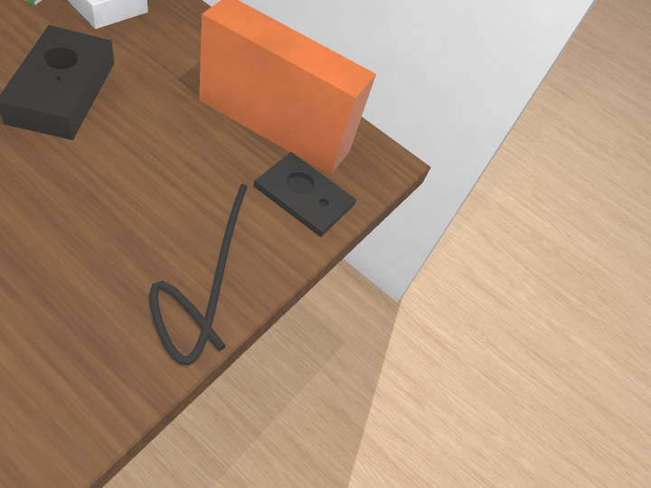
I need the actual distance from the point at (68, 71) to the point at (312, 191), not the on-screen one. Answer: Around 25.1 centimeters
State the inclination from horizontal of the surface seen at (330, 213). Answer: Around 0 degrees
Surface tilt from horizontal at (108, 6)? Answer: Around 90 degrees
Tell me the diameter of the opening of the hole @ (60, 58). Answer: Around 3.1 centimeters
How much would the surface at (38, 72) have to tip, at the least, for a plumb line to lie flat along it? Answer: Around 90 degrees
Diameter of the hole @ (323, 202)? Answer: Around 0.9 centimeters
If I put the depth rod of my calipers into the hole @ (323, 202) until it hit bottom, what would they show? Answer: Around 0.5 centimeters
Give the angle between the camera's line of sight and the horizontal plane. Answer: Around 54 degrees
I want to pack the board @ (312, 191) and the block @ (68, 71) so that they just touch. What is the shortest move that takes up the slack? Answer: Around 16.9 centimeters
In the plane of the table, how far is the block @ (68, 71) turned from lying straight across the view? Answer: Around 83 degrees
